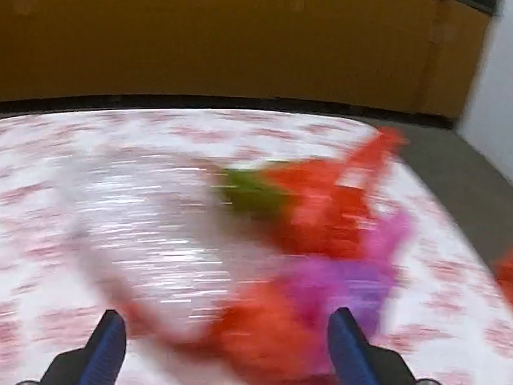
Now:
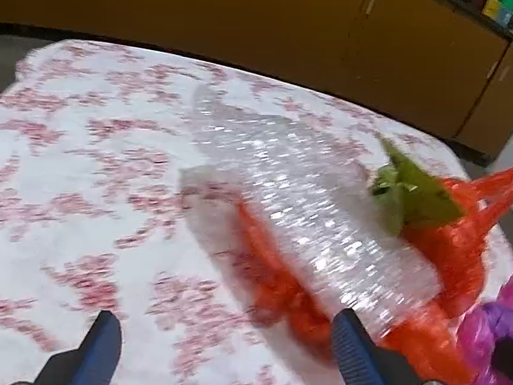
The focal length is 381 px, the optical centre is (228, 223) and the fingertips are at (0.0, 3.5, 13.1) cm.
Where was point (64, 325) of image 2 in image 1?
out of view
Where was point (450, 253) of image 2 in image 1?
[300, 237]
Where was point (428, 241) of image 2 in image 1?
[274, 231]
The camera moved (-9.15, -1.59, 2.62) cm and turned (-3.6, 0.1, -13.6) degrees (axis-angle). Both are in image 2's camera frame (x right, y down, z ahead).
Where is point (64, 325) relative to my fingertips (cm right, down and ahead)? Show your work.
Match in image 1: out of view, so can't triangulate
Depth ≈ 17.1 cm
Right of the camera ≈ -8.1 cm
Down from the camera ≈ 5.1 cm
From the fingertips = (right, down, depth) − fingertips = (-8.1, 5.1, 17.1) − (0.0, 3.5, 13.1) = (-8.1, 1.6, 4.0) cm
Between the fingers? no
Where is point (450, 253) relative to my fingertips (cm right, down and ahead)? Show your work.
Match in image 1: (300, 237)
Lens distortion: too large to triangulate
Depth ≈ 20.4 cm
Right of the camera ≈ 13.6 cm
Down from the camera ≈ 1.8 cm
From the fingertips = (right, down, depth) − fingertips = (13.6, 1.8, 20.4) − (0.0, 3.5, 13.1) = (13.6, -1.7, 7.3) cm
Between the fingers? no
